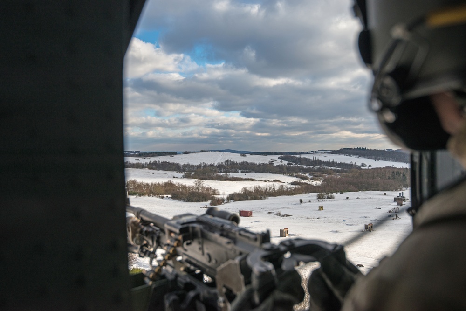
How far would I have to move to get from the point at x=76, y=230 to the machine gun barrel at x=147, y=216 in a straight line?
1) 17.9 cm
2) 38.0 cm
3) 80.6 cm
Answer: 3) 80.6 cm
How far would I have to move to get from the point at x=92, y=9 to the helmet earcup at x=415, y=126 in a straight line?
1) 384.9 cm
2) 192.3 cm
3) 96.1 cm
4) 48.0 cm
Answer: 4) 48.0 cm
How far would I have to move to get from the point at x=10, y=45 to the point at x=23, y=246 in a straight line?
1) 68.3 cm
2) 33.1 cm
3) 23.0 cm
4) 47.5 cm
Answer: 3) 23.0 cm
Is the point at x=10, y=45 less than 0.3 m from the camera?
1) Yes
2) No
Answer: 2) No
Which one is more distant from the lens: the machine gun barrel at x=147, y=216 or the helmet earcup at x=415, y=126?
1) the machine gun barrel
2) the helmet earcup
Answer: 1) the machine gun barrel
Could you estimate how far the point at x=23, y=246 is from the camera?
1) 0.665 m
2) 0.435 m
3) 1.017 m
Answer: 2) 0.435 m
